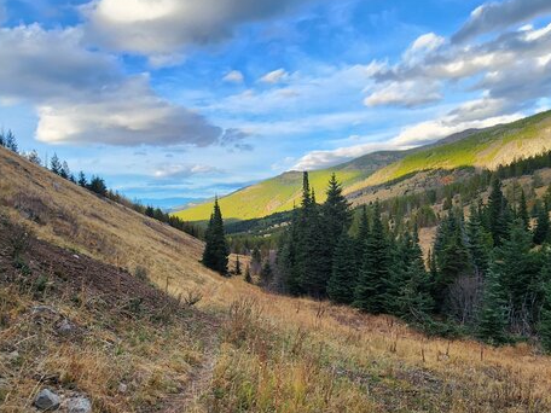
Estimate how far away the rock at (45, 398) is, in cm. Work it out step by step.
Opposite edges: (33, 400), (61, 400)
Real span ≈ 28.1 cm
Span in the image = 61 − 33 = 28 px
Focal length ≈ 410 px
Depth = focal length × real span / span in the image = 410 × 28.1 / 28 = 411.5 cm
